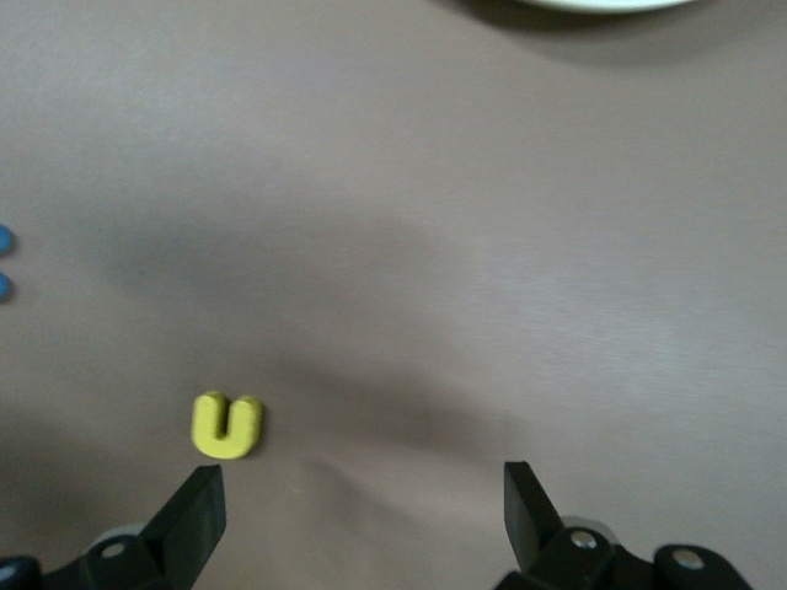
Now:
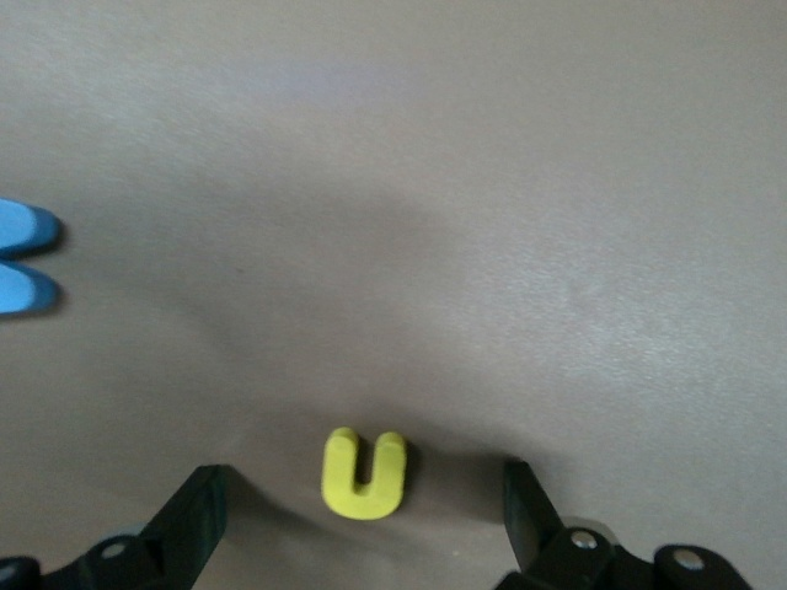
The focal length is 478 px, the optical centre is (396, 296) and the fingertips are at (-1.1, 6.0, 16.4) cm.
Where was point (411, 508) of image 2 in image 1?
[261, 452]
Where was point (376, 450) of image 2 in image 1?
[233, 407]
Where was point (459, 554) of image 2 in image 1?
[299, 492]
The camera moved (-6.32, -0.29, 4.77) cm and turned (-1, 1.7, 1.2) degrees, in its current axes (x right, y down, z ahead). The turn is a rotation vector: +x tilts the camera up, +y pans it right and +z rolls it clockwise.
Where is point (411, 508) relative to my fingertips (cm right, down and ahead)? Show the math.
In image 1: (261, 452)
Lens distortion: small
Without the rotation = (261, 452) rotated by (1, -1.7, -1.2) degrees = (250, 447)
Disparity in x = 250 - 411 = -161 px
Pixels from centre = 250 - 396 = -146 px
Depth = (focal length * move right - pixels from centre * move ahead) / disparity = (478 * (-6.32) - (-146) * 4.77) / (-161) = (-3020.96 - (-696.42)) / (-161) = -2324.54 / (-161) = 14.4 cm
Right of the camera = (x - centre x) * depth / focal length = (411 - 396) * 14.4 / 478 = 0.5 cm
Down from the camera = (y - centre y) * depth / focal length = (508 - 296) * 14.4 / 478 = 6.4 cm
From the fingertips = (right, down, depth) - fingertips = (0.5, 6.4, 14.4) - (-1.1, 6.0, 16.4) = (1.6, 0.4, -2.0) cm
Between the fingers? yes
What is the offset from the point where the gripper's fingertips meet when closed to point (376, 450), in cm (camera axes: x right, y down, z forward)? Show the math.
In image 1: (233, 407)
Lens distortion: small
Without the rotation = (233, 407) rotated by (1, -1.7, -1.2) degrees = (220, 403)
Disparity in x = 220 - 376 = -156 px
Pixels from centre = 220 - 396 = -176 px
Depth = (focal length * move right - pixels from centre * move ahead) / disparity = (478 * (-6.32) - (-176) * 4.77) / (-156) = (-3020.96 - (-839.52)) / (-156) = -2181.44 / (-156) = 14.0 cm
Right of the camera = (x - centre x) * depth / focal length = (376 - 396) * 14.0 / 478 = -0.6 cm
Down from the camera = (y - centre y) * depth / focal length = (450 - 296) * 14.0 / 478 = 4.5 cm
From the fingertips = (right, down, depth) - fingertips = (-0.6, 4.5, 14.0) - (-1.1, 6.0, 16.4) = (0.5, -1.5, -2.4) cm
Between the fingers? maybe
